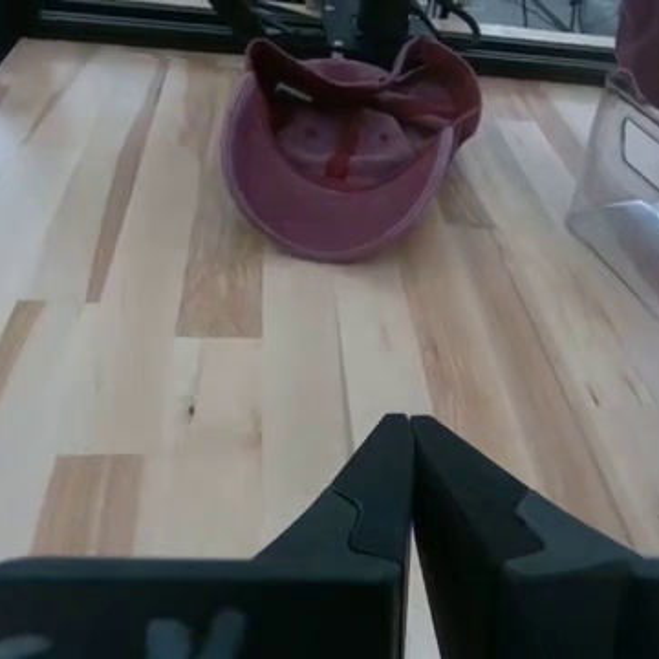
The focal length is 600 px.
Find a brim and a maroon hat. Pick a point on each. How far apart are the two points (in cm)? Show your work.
Brim: pixel (326, 222), depth ≈ 39.3 cm
Maroon hat: pixel (346, 130), depth ≈ 47.4 cm
Difference across the image ≈ 8.9 cm
Depth difference = 47.4 - 39.3 = 8.1 cm
Distance = sqrt(difference across the image^2 + depth difference^2) = sqrt(8.9^2 + 8.1^2) = 12.0 cm
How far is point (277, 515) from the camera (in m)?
0.254
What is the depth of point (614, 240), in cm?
41.7
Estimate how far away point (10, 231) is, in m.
0.364
